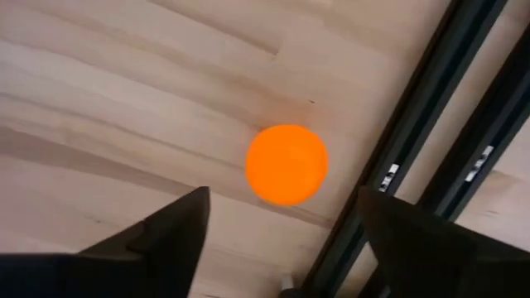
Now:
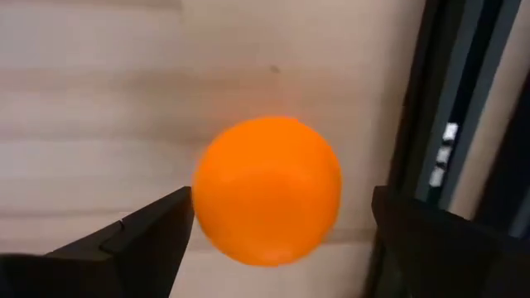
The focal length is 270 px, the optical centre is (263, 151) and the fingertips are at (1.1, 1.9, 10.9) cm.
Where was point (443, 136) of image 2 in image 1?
[388, 171]
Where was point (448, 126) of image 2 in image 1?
[393, 165]
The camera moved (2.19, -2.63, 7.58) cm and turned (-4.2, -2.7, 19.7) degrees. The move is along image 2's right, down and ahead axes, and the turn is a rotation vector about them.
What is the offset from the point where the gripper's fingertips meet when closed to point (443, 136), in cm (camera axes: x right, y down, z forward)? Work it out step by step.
Same point in image 1: (388, 171)
Lens distortion: small
Without the rotation = (388, 171) rotated by (4.2, 2.7, -19.7) degrees = (400, 105)
Disparity in x = 400 − 443 = -43 px
Pixels from centre = 400 − 263 = 137 px
Depth = (focal length × move right − pixels from centre × move ahead) / disparity = (270 × 2.19 − 137 × 7.58) / (-43) = (591.3 − 1038.46) / (-43) = -447.16 / (-43) = 10.4 cm
Right of the camera = (x − centre x) × depth / focal length = (443 − 263) × 10.4 / 270 = 6.9 cm
Down from the camera = (y − centre y) × depth / focal length = (136 − 151) × 10.4 / 270 = -0.6 cm
Offset = (right, down, depth) − fingertips = (6.9, -0.6, 10.4) − (1.1, 1.9, 10.9) = (5.8, -2.5, -0.5) cm
Between the fingers? no
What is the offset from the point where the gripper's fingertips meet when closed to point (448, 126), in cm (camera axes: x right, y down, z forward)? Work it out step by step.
Same point in image 1: (393, 165)
Lens distortion: small
Without the rotation = (393, 165) rotated by (4.2, 2.7, -19.7) degrees = (403, 98)
Disparity in x = 403 − 448 = -45 px
Pixels from centre = 403 − 263 = 140 px
Depth = (focal length × move right − pixels from centre × move ahead) / disparity = (270 × 2.19 − 140 × 7.58) / (-45) = (591.3 − 1061.2) / (-45) = -469.9 / (-45) = 10.4 cm
Right of the camera = (x − centre x) × depth / focal length = (448 − 263) × 10.4 / 270 = 7.1 cm
Down from the camera = (y − centre y) × depth / focal length = (126 − 151) × 10.4 / 270 = -1.0 cm
Offset = (right, down, depth) − fingertips = (7.1, -1.0, 10.4) − (1.1, 1.9, 10.9) = (6.0, -2.9, -0.5) cm
Between the fingers? no
